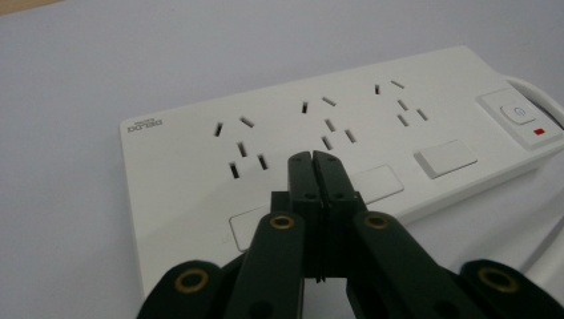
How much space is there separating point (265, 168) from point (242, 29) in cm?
13.9

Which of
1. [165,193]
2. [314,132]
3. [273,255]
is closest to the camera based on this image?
[273,255]

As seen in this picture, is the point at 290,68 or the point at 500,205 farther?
the point at 290,68

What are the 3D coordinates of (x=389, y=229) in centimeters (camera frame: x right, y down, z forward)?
(2.6, 1.7, 6.9)

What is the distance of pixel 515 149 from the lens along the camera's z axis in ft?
0.462

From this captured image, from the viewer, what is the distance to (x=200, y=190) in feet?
0.376

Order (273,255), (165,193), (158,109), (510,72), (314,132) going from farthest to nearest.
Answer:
(510,72) > (158,109) > (314,132) > (165,193) > (273,255)

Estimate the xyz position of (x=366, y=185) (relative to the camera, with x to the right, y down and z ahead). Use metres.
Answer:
(0.036, 0.011, 0.121)

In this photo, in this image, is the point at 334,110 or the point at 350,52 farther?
the point at 350,52

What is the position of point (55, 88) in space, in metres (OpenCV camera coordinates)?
(-0.134, -0.042, 0.169)

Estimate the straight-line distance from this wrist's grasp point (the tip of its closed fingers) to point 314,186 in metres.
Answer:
0.028

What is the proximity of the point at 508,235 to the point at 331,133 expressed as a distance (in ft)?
0.335

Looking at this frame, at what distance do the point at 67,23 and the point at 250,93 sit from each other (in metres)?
0.162

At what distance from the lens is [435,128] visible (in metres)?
0.144

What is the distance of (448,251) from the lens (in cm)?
13.4

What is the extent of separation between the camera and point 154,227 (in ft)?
0.345

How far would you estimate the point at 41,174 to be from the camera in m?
0.138

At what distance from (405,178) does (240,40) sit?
0.152m

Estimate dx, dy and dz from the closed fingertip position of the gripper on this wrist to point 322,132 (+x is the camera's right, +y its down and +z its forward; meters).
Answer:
(0.009, -0.019, 0.023)

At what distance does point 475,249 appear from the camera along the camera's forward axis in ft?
0.446

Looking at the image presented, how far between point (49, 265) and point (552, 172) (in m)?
0.259

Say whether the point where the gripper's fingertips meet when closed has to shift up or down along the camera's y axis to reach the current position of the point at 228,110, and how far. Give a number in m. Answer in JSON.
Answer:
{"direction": "up", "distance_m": 0.030}

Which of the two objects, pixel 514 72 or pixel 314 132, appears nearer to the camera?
pixel 314 132

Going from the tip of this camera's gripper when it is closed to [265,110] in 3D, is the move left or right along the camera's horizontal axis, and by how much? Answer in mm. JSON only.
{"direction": "left", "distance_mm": 18}

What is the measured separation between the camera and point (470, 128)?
14.6 cm

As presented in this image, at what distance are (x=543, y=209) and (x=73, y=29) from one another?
1.022 ft

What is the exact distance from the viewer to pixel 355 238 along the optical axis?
2.79 inches
